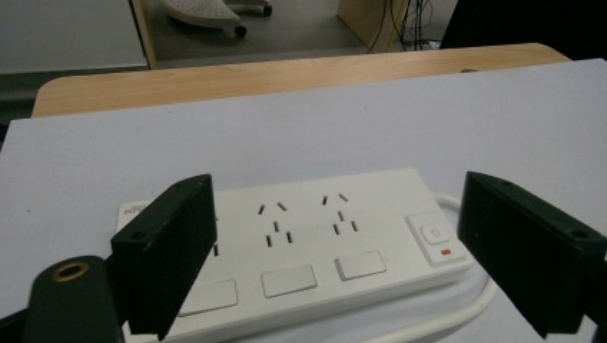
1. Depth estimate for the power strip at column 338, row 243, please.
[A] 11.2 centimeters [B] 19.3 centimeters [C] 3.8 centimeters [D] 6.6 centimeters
B
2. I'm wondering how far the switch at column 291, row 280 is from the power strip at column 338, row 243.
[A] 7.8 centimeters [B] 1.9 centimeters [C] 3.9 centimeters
C
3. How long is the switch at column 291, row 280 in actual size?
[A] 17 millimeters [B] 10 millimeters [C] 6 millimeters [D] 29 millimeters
D
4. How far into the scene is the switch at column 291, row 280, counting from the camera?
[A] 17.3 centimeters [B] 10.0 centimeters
A
